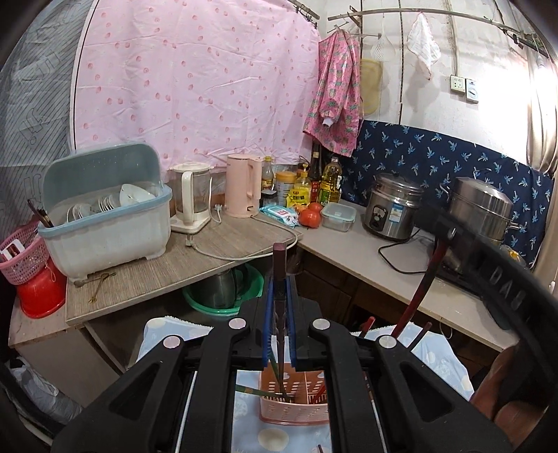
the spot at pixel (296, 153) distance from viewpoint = 116.9cm
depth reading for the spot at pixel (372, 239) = 85.6cm
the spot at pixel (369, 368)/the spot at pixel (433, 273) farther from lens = the spot at pixel (433, 273)
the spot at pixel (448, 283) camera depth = 58.2cm
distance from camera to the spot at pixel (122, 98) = 46.6cm
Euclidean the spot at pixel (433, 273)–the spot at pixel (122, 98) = 84.2cm
